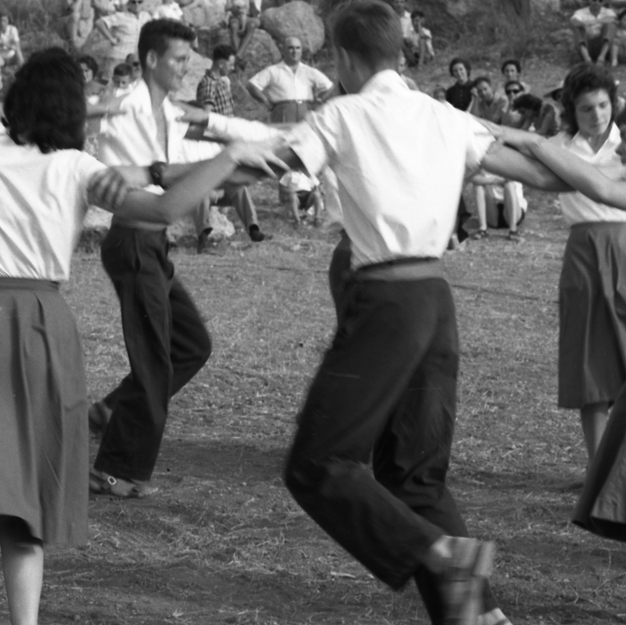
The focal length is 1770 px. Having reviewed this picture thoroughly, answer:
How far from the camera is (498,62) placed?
74.7ft

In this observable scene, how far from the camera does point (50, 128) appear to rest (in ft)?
16.7

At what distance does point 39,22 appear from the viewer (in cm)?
2522

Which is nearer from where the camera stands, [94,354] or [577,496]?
[577,496]

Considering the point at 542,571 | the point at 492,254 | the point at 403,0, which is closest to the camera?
the point at 542,571

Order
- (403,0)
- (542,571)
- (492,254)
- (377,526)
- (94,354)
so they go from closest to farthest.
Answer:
(377,526) < (542,571) < (94,354) < (492,254) < (403,0)

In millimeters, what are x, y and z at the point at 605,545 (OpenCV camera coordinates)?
(1082, 859, 6628)

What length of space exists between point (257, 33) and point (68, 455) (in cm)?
1905

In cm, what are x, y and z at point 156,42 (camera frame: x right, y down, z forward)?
(-65, -112, 728)

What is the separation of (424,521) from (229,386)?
481cm

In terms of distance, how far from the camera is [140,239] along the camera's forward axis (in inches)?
292

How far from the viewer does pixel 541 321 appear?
12549mm

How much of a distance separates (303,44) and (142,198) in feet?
47.9

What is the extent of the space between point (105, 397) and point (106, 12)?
51.0 feet

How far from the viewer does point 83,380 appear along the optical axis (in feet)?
16.9

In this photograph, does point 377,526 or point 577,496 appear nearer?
point 377,526

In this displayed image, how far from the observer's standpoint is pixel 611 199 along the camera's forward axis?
16.9 ft

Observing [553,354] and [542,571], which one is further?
[553,354]

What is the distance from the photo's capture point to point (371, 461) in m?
5.55

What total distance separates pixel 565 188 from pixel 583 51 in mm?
16898

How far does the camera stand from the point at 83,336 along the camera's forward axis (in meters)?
11.4

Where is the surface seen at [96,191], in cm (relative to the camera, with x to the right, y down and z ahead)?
(-62, -35, 508)

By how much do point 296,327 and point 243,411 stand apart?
292cm
